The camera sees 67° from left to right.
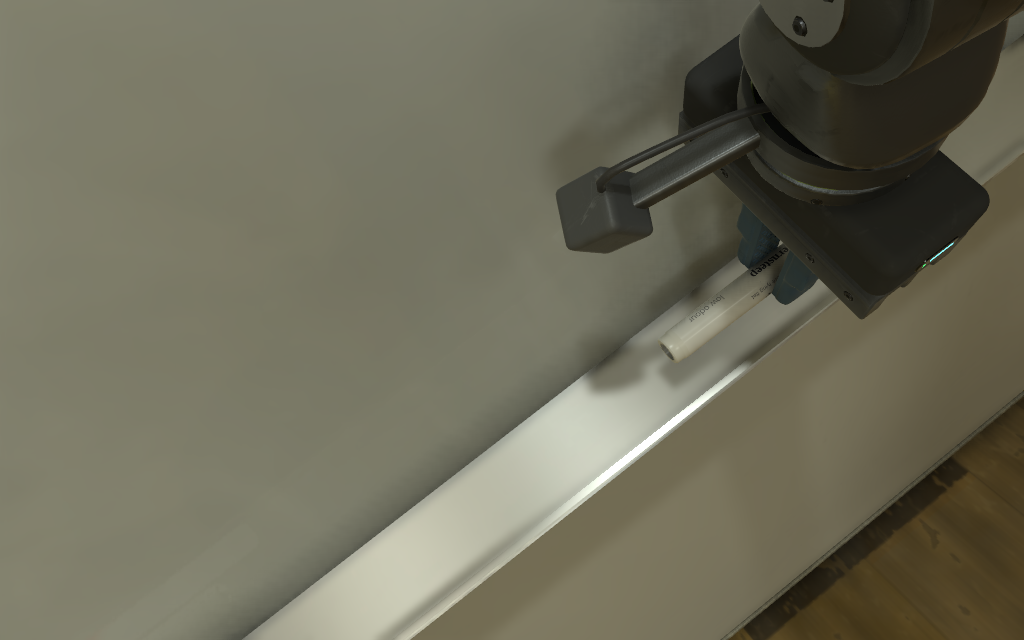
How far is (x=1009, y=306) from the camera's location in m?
0.84

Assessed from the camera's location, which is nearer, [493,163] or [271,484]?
[493,163]

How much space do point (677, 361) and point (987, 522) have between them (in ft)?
2.88

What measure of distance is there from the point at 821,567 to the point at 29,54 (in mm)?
1104

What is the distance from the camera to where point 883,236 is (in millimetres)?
264

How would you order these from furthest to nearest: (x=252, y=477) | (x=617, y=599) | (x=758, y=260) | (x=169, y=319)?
1. (x=617, y=599)
2. (x=758, y=260)
3. (x=252, y=477)
4. (x=169, y=319)

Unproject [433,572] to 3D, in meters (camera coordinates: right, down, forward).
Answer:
(-0.044, 0.141, 0.432)

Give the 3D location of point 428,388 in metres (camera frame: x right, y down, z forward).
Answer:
(-0.043, 0.035, 0.399)

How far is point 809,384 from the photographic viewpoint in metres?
0.68

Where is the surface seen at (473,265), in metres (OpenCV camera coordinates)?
(-0.018, -0.026, 0.362)

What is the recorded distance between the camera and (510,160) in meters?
0.34

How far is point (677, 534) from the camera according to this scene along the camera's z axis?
2.402 feet

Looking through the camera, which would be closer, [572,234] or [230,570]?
[572,234]

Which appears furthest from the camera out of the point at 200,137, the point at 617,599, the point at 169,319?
the point at 617,599

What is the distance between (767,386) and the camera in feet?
2.09

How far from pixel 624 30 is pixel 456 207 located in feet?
0.34

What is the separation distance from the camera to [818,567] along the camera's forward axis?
3.514 feet

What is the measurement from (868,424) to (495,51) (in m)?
0.69

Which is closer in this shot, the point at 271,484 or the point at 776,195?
the point at 776,195

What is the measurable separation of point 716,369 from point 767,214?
0.15m

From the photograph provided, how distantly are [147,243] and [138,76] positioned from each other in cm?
6.0

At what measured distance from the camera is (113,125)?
0.24m

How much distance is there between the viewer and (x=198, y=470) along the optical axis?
0.35 meters
